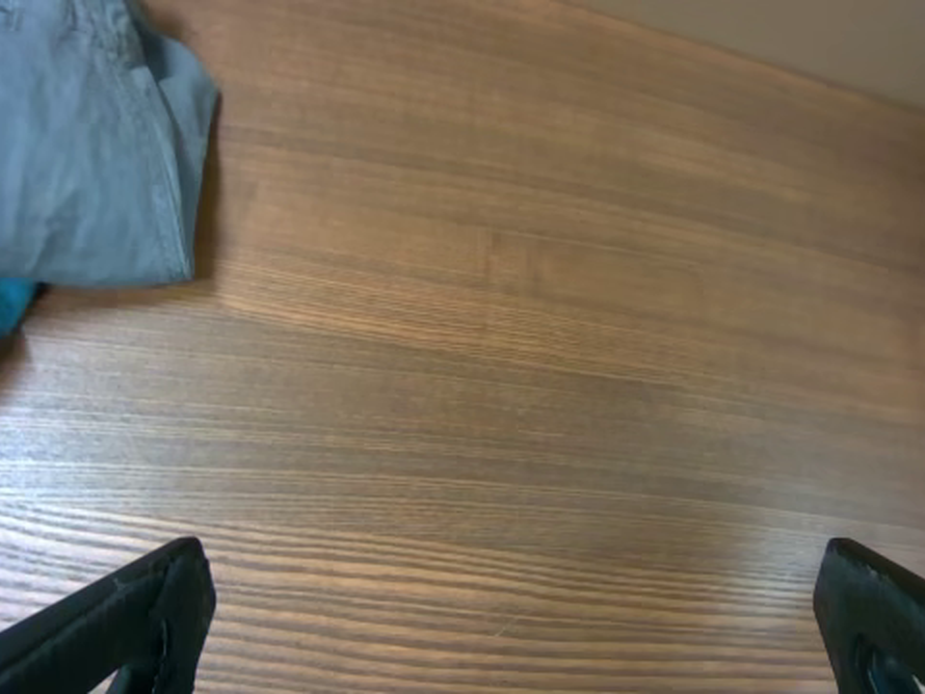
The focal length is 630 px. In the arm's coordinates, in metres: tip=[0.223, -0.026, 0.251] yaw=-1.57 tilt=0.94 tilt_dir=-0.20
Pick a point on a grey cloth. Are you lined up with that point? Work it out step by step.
Grey cloth: pixel (58, 99)
Going straight down, the gripper lands at: (378, 629)
Offset right in the image: about -0.195 m
Offset up in the image: about 0.243 m
Image right, in the arm's axes = (cos(yaw), sin(yaw)) = (cos(-1.57), sin(-1.57)) = (0.001, -1.000)
Image up, in the arm's axes = (-sin(yaw), cos(yaw)) = (1.000, 0.001)
Move = offset right * image right + offset up * image up = -0.195 * (0.001, -1.000) + 0.243 * (1.000, 0.001) = (0.243, 0.195) m
New position = tip + move = (0.223, -0.026) + (0.243, 0.195) = (0.466, 0.169) m
Distance to move = sqrt(0.243^2 + 0.195^2) = 0.312 m
Lined up (within 0.02 m)? 0.312 >= 0.02, so no
